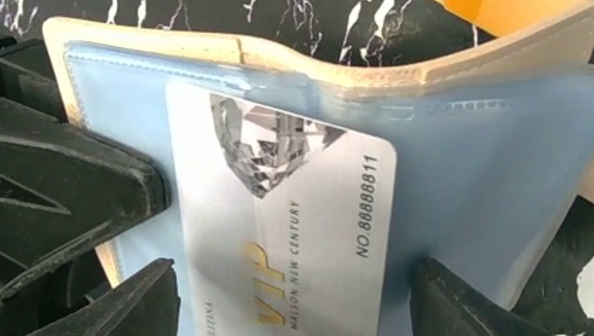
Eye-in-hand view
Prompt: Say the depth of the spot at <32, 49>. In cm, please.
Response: 19.6 cm

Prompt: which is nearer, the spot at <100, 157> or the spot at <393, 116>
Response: the spot at <393, 116>

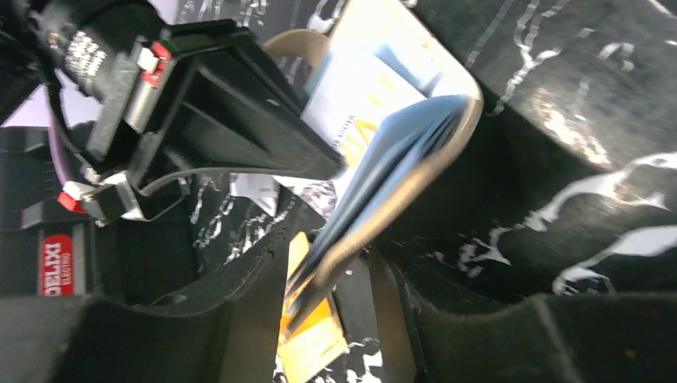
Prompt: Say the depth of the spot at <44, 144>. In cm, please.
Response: 39.9 cm

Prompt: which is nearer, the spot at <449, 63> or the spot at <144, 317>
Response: the spot at <144, 317>

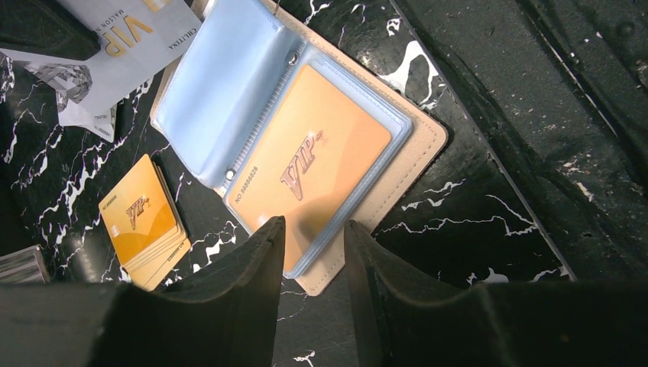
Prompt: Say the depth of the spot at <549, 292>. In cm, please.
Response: 3.3 cm

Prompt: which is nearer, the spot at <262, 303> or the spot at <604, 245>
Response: the spot at <262, 303>

